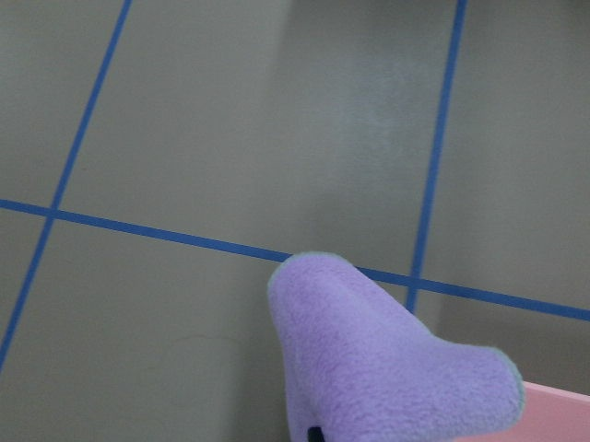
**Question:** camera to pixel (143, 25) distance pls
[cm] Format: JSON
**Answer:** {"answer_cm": 52.3}

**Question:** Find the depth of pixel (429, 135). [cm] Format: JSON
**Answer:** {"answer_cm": 42.9}

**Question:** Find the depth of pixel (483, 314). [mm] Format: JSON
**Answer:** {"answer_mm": 383}

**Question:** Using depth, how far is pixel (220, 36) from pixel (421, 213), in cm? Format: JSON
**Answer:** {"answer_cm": 30.9}

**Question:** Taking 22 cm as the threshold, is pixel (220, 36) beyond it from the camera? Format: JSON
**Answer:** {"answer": true}

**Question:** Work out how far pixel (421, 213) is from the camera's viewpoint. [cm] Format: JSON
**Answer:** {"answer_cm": 41.3}

